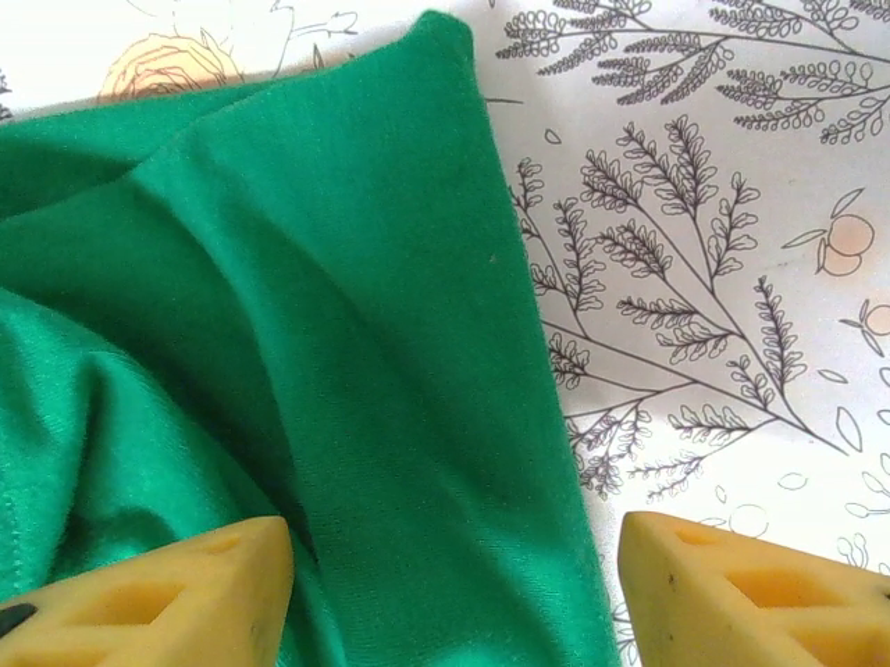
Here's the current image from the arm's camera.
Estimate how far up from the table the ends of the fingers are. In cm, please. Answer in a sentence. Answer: The tips are 4.3 cm up.
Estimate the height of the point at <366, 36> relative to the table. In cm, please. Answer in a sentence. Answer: It's 0.0 cm up.
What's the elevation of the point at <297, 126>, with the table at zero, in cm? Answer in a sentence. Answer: Its height is 2.0 cm.
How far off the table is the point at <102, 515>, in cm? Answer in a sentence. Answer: It's 3.9 cm up.
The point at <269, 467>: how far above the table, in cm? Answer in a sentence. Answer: Its height is 2.6 cm.
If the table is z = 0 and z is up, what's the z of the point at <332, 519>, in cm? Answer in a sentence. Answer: It's 3.3 cm up.
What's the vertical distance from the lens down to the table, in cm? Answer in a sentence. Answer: It's 13.0 cm up.
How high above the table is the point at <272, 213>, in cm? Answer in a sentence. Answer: Its height is 2.1 cm.
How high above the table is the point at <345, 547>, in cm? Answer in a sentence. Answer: It's 3.4 cm up.
